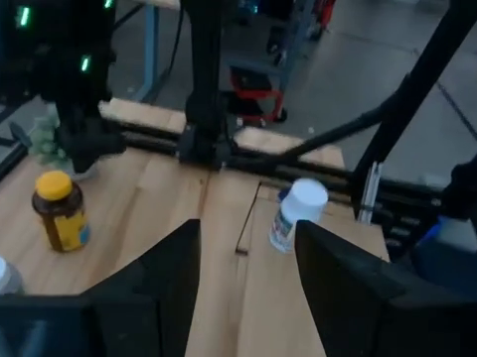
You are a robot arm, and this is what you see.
The lateral shift required before the jaws line up with the yellow cap seen at (55, 179) is 26.0 centimetres left.
In the gripper's forward direction, the gap from the tips to the yellow cap seen at (55, 179) measures 34.7 centimetres.
